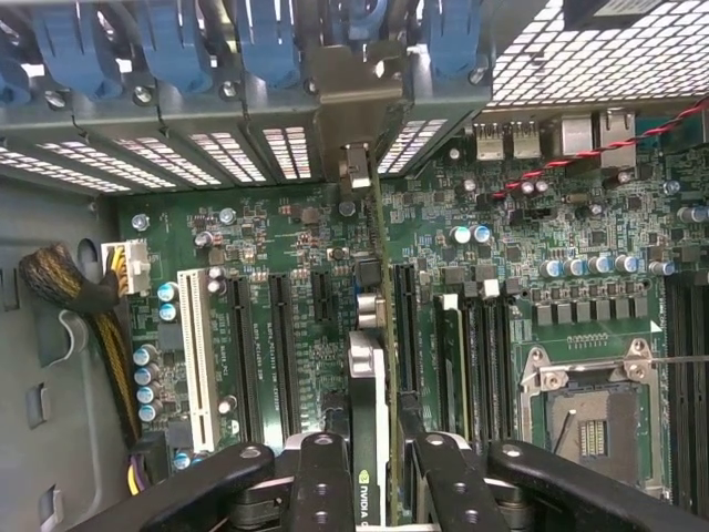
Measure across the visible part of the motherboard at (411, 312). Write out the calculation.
True size ≈ 28.4 cm
Edges: (130, 311), (686, 314)
Size in the image = √((686 − 130)² + (314 − 311)²) = 556 px
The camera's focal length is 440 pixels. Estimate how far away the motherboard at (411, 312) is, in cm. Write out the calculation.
Depth = focal length × true size / size in the image = 440 × 28.4 / 556 = 22.5 cm
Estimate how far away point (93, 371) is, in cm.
18.9
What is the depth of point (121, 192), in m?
0.197
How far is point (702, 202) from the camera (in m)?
0.227
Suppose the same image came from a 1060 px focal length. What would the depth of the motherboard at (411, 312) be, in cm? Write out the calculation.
Depth = focal length × true size / size in the image = 1060 × 28.4 / 556 = 54.1 cm
